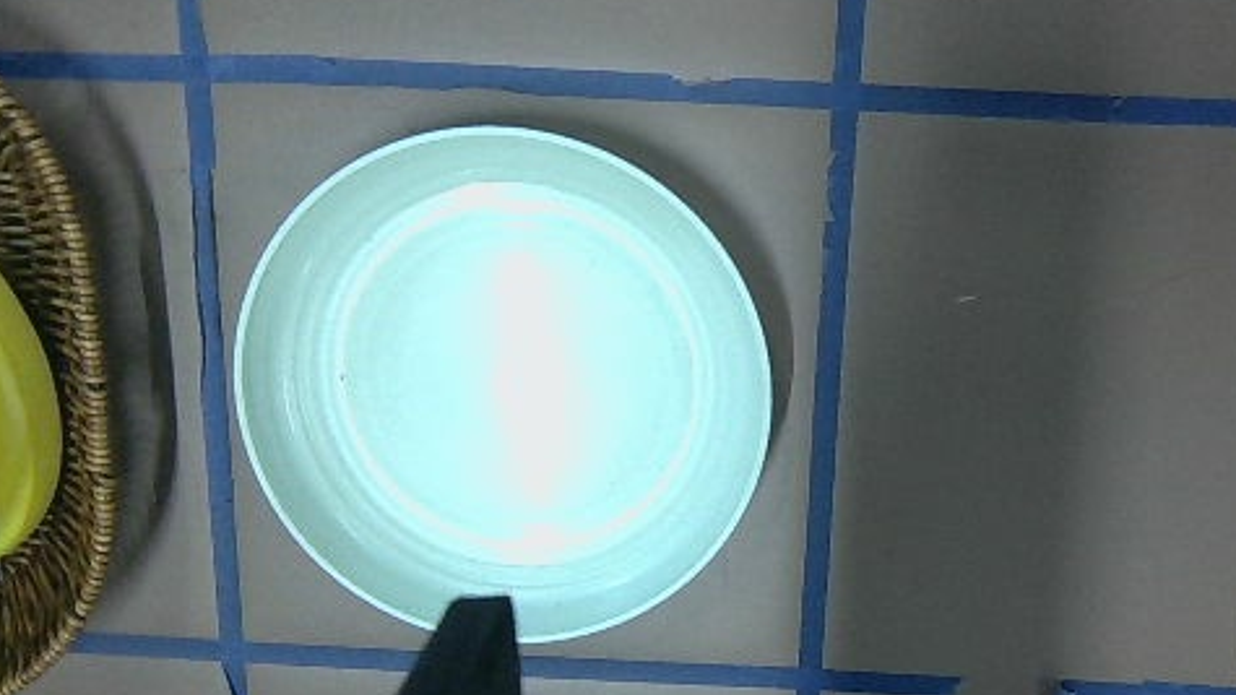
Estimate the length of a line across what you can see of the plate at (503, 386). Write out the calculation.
Actual size ≈ 19.7 cm
Opposite edges: (238, 342), (768, 421)
Size in pixels = √((768 − 238)² + (421 − 342)²) = 536 px
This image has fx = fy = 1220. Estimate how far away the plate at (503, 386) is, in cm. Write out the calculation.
Depth = focal length × actual size / size in pixels = 1220 × 19.7 / 536 = 44.8 cm
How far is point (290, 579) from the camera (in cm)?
49.2
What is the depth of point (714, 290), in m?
0.45
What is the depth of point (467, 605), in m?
0.14
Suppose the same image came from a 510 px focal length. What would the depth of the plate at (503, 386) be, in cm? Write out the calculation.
Depth = focal length × actual size / size in pixels = 510 × 19.7 / 536 = 18.7 cm
